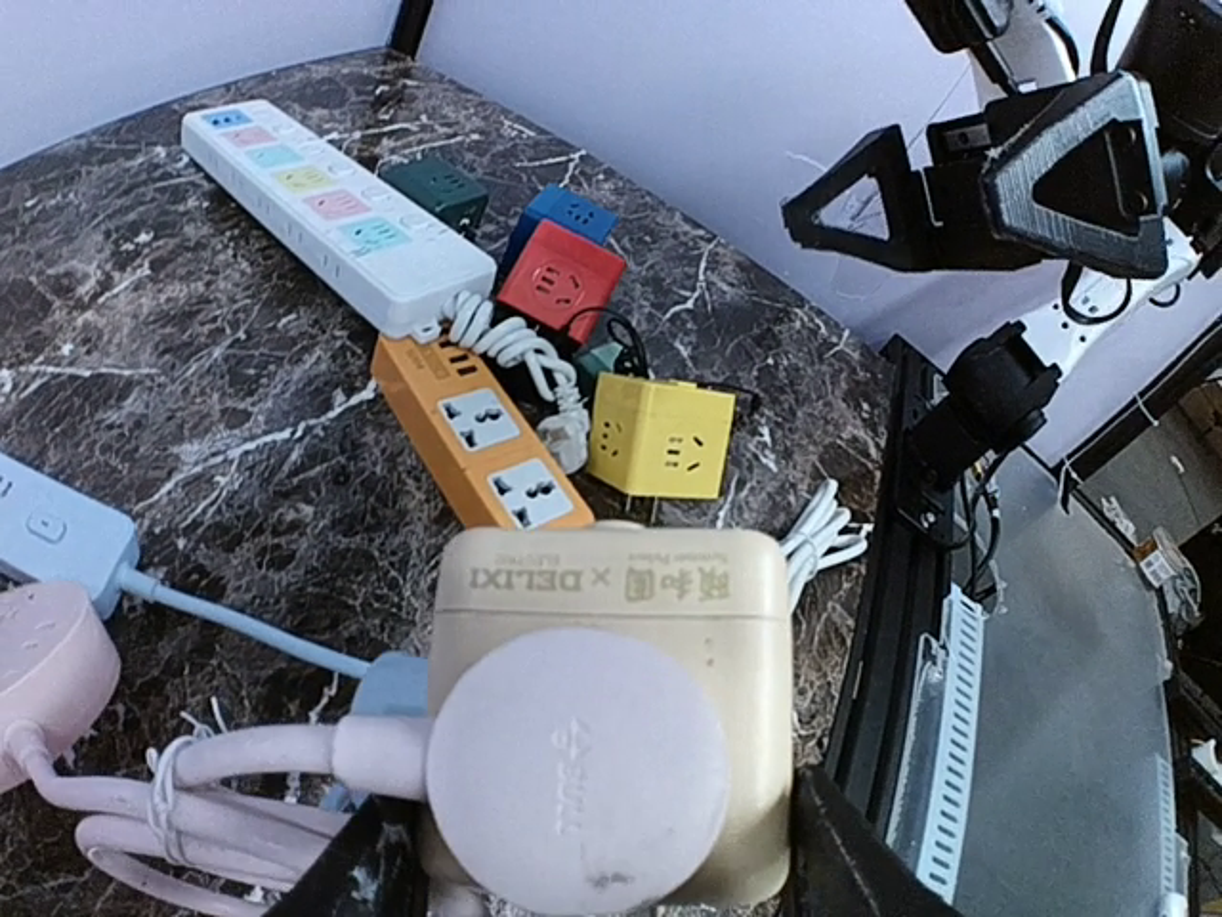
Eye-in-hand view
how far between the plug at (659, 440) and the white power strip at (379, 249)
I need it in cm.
18.9 cm.
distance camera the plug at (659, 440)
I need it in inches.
13.0 in.
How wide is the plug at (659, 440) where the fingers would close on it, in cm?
7.3 cm.
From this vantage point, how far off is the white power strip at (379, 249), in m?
0.342 m.
